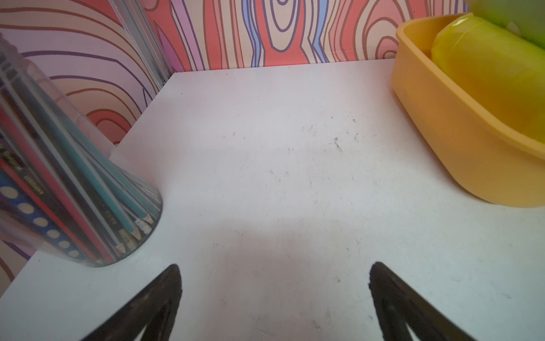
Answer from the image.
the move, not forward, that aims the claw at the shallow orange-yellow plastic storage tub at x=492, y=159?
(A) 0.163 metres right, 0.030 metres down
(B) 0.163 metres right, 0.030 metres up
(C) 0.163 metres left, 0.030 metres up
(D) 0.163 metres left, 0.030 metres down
(B) 0.163 metres right, 0.030 metres up
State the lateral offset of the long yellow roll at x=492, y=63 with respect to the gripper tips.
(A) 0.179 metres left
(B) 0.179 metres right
(B) 0.179 metres right
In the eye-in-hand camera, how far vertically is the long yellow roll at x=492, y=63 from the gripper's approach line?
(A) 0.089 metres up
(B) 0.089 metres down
(A) 0.089 metres up
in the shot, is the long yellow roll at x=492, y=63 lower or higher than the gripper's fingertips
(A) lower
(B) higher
(B) higher
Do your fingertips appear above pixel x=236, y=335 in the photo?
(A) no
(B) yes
(B) yes
